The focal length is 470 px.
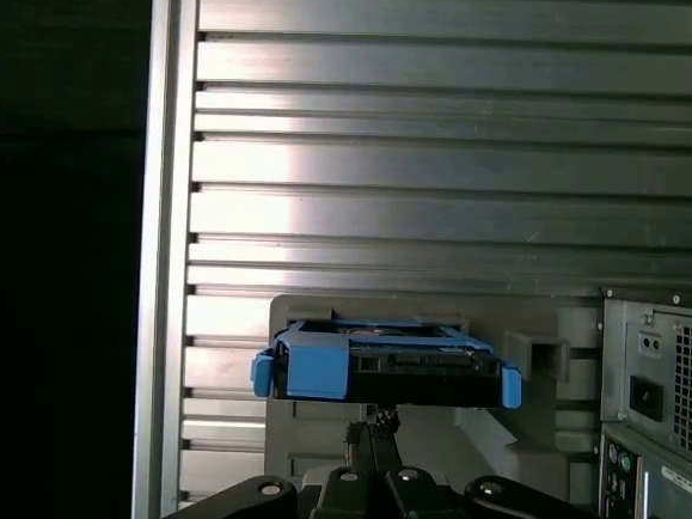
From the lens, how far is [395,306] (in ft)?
1.18

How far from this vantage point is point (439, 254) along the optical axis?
36.4cm

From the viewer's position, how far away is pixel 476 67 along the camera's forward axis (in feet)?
1.20

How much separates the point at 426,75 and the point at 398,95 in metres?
0.03

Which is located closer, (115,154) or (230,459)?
(230,459)

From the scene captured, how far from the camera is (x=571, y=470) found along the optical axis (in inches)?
14.14

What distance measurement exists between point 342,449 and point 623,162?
0.31m

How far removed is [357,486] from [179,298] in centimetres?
28.4

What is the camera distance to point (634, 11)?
366 millimetres

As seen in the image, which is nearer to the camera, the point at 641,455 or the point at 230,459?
the point at 641,455

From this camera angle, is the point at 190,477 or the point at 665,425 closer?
the point at 665,425

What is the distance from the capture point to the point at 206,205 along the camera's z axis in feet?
1.20

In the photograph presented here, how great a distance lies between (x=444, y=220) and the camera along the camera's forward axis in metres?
0.36

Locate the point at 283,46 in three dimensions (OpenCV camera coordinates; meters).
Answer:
(-0.049, -0.167, 0.366)

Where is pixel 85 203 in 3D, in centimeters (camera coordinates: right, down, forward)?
(-66.3, -14.2, 118.5)

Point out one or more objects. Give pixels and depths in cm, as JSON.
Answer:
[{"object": "disk", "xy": [383, 365], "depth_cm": 20.8}]

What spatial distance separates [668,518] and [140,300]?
37.8 centimetres

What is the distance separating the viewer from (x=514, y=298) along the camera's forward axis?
0.36m
